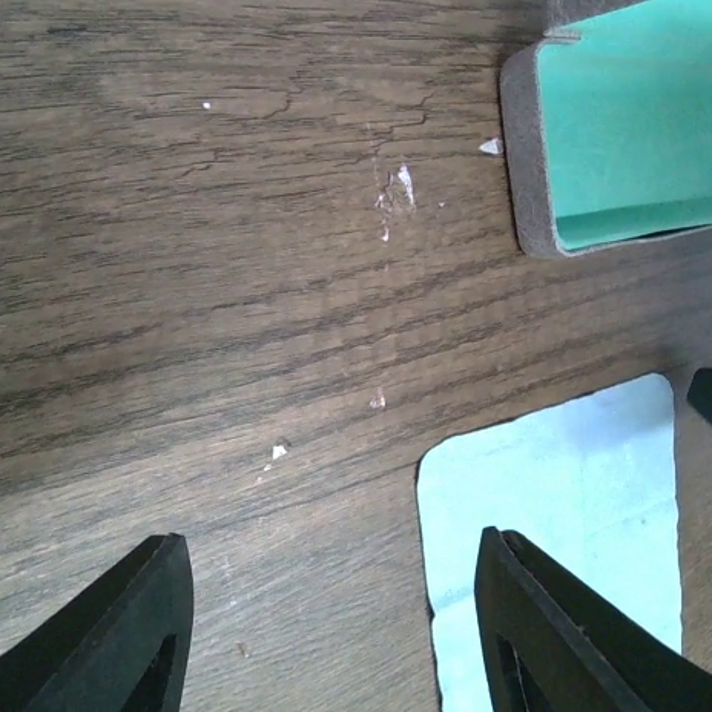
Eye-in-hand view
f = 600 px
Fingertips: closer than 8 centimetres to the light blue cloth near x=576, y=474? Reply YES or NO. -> NO
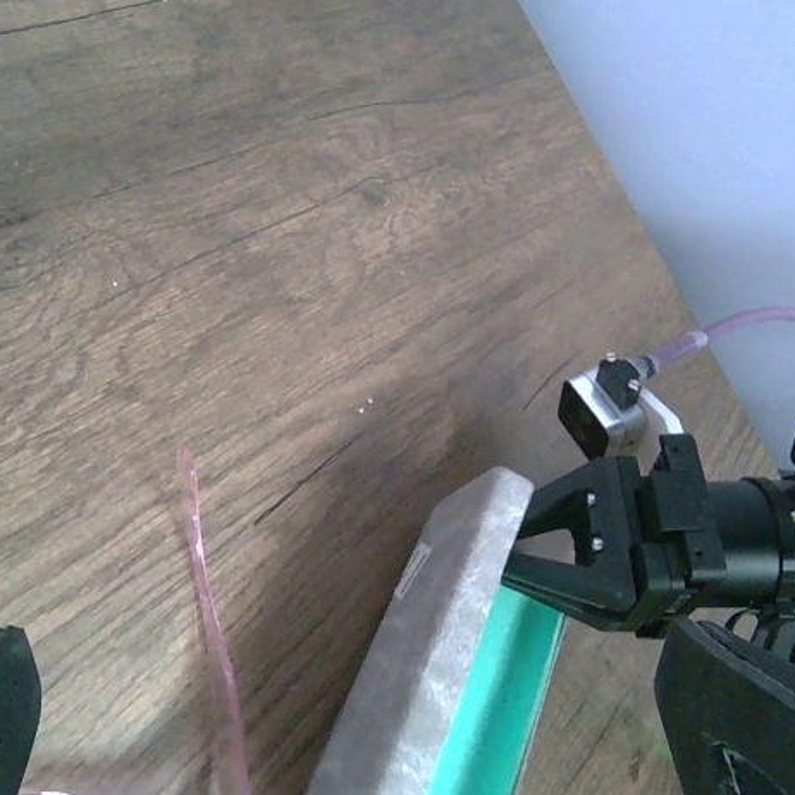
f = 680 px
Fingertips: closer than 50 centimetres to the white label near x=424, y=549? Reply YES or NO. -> YES
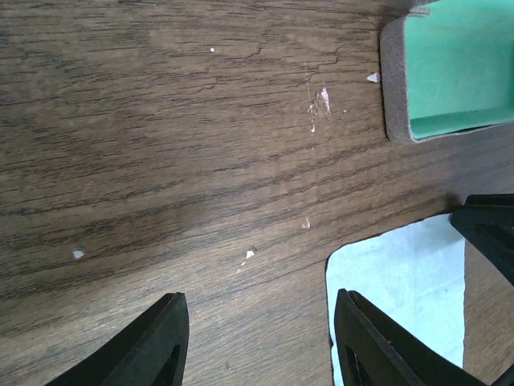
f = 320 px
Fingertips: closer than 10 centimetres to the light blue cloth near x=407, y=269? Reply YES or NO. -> NO
